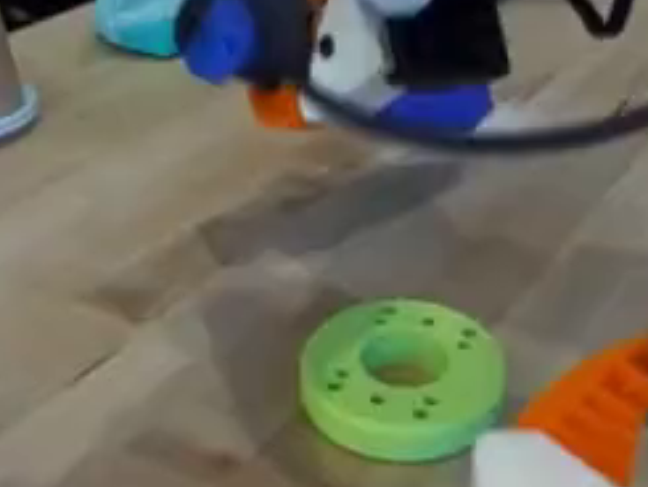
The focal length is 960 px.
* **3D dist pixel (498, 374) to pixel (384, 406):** 54 mm
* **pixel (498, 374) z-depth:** 402 mm
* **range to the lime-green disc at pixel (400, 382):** 418 mm
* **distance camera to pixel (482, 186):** 570 mm
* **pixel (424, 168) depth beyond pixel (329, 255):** 78 mm
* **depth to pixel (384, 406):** 384 mm
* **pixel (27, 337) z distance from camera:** 453 mm
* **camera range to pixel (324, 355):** 412 mm
